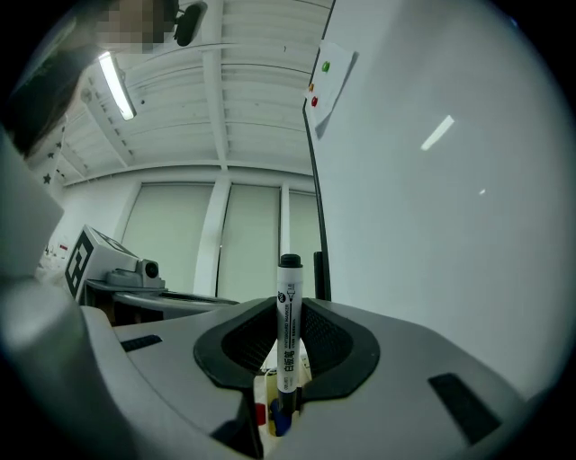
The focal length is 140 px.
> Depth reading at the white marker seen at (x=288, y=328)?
It's about 8.8 cm away.
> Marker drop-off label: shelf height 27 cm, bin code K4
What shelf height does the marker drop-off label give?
27 cm
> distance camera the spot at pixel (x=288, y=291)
It's 9.4 cm away.
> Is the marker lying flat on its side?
No, it's upright.
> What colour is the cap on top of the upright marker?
Black
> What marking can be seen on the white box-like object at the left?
It has a bold black-and-white square pattern, like a printed tag.
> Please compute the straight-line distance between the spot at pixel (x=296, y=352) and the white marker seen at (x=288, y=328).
The distance is about 2.6 cm.
